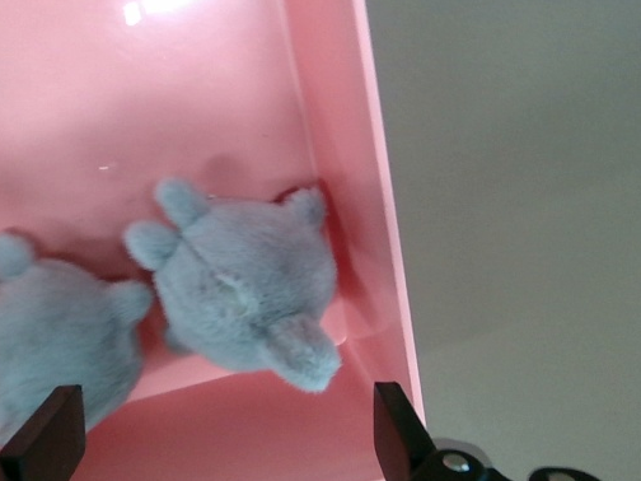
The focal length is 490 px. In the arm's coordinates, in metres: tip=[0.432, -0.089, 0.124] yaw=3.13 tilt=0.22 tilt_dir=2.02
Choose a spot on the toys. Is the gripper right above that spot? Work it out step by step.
Toys: pixel (48, 332)
Going straight down, the gripper lands at: (220, 283)
Gap right in the image: about -0.083 m
Gap up in the image: about -0.019 m
Image right, in the arm's axes = (cos(yaw), sin(yaw)) = (cos(3.13), sin(3.13)) = (-1.000, 0.012)
Image up, in the arm's axes = (-sin(yaw), cos(yaw)) = (-0.012, -1.000)
Move = gap right * image right + gap up * image up = -0.083 * (-1.000, 0.012) + (-0.019) * (-0.012, -1.000) = (0.083, 0.018) m
Goal = tip + move = (0.432, -0.089) + (0.083, 0.018) = (0.515, -0.071) m
Length of the move = sqrt(0.083^2 + 0.018^2) = 0.085 m
Lined up (within 0.02 m)? 0.085 >= 0.02, so no
